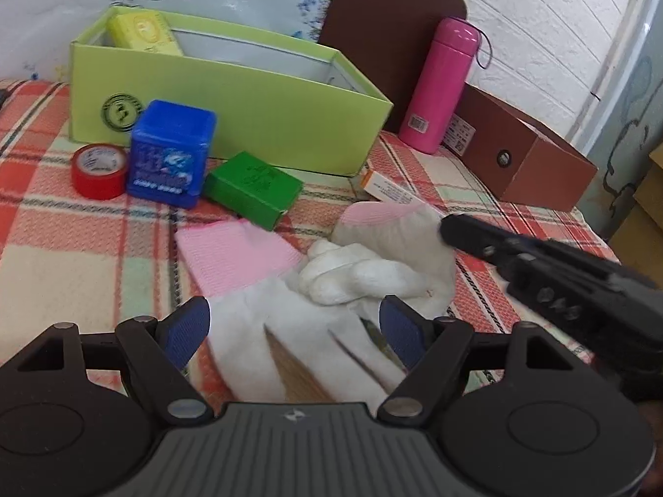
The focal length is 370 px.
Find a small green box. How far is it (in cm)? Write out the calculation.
Position in the image: (255, 189)
Edge pixels: (214, 169), (289, 208)
Apparent size = sqrt((289 - 214)**2 + (208 - 169)**2) = 85 px
True size ~ 6.3 cm
Depth = focal length * true size / apparent size = 370 * 6.3 / 85 = 27.4 cm
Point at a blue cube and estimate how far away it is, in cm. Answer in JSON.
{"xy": [171, 155], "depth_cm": 22.8}
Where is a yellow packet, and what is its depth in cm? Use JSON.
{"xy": [144, 34], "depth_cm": 31.5}
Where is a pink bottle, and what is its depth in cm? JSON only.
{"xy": [443, 110], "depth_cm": 47.1}
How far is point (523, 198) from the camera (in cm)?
48.1
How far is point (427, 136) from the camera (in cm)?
48.9
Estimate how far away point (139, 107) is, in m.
0.266
